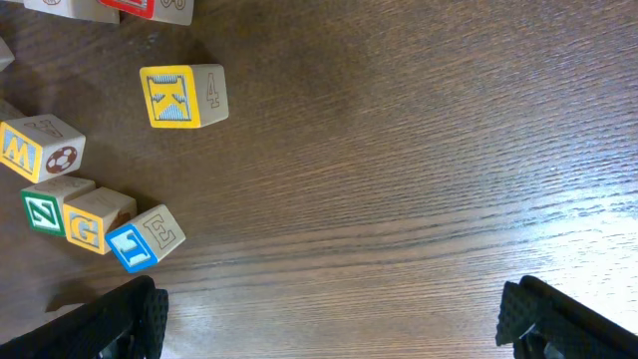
> farther from the fingertips — the plain wooden cube @ <41, 143> or the yellow-faced cube @ <184, 89>?
the plain wooden cube
> The yellow-faced cube @ <184, 89> doesn't move. Which way, right or left, does the green-faced wooden cube @ <45, 195> need to travel in the image to reach it?
right
> Taking the green-faced wooden cube @ <45, 195> as the starting point, is the yellow-faced cube @ <184, 89> up or down in the frame?
up
> Is the gripper's fingertip position past the green-faced wooden cube @ <45, 195> after moving 8 cm forward? Write 1 for yes and 0 for no.
0
